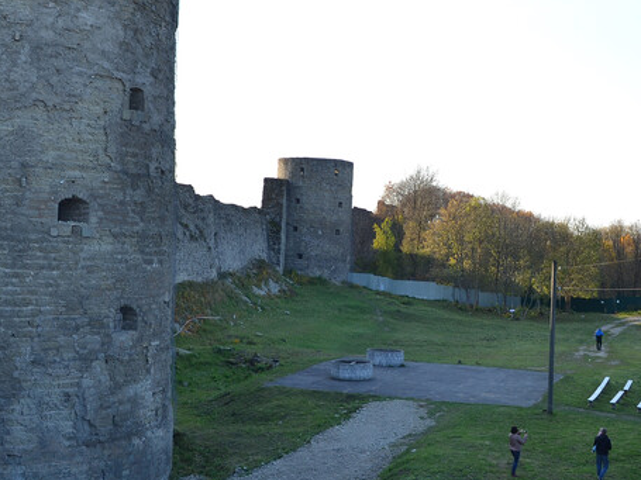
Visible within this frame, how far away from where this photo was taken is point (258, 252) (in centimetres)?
4952

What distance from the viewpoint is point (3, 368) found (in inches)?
585

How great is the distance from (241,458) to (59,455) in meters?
4.88

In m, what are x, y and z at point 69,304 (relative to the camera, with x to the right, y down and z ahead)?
(-4.77, 1.23, 15.42)

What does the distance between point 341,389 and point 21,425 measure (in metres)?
11.8

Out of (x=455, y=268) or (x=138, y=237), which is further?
(x=455, y=268)

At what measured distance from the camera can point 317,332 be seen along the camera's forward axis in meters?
38.5

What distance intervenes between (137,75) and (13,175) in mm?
3282

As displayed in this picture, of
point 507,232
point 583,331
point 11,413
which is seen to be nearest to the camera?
point 11,413

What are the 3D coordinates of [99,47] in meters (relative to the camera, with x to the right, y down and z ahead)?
(-4.32, -3.77, 15.66)

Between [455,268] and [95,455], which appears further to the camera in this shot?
[455,268]

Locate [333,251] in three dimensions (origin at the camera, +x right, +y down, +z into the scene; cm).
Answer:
(88, 77, 5635)

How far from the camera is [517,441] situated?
15.9 m

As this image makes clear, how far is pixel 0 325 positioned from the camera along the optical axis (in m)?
14.9

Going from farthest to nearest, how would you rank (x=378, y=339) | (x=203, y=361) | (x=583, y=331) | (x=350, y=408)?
(x=583, y=331), (x=378, y=339), (x=203, y=361), (x=350, y=408)

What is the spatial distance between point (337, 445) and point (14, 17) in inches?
460

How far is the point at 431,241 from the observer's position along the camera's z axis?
61.0 meters

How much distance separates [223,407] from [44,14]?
13.1 meters

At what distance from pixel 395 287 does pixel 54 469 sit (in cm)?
5127

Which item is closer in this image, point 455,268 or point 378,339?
point 378,339

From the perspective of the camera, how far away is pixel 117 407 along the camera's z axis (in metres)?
16.1

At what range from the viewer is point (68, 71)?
50.3 ft

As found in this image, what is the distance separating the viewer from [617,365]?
3073cm
